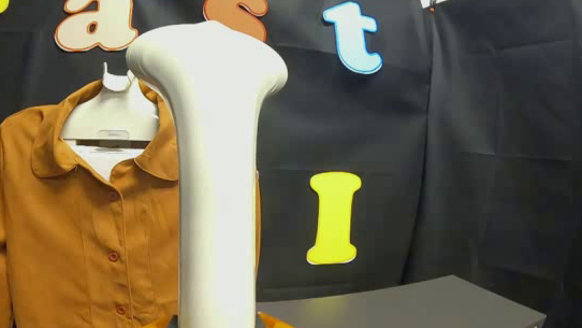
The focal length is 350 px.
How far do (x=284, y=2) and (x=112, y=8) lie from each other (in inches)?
20.20

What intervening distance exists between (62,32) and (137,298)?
0.825 metres

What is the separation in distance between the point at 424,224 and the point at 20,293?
1.162m

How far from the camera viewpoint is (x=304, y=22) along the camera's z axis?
99.7 centimetres

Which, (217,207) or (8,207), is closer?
(217,207)

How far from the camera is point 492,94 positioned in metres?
0.990

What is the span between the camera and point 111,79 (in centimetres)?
46.1

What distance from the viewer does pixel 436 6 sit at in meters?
1.165

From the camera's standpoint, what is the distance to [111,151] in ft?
1.494

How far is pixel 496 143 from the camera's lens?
980 millimetres

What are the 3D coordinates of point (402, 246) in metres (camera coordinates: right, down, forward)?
(0.395, 0.320, 1.149)

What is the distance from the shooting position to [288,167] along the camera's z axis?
99.4 cm

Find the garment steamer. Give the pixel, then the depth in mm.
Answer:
(212, 196), 121 mm

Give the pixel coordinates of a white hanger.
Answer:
(108, 115)

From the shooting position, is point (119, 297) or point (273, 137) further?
point (273, 137)

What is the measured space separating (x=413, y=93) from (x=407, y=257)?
0.646 metres

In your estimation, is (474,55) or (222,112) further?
(474,55)

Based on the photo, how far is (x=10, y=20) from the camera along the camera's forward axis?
68.4 centimetres

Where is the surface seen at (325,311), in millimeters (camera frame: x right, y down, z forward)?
(77, 313, 608)
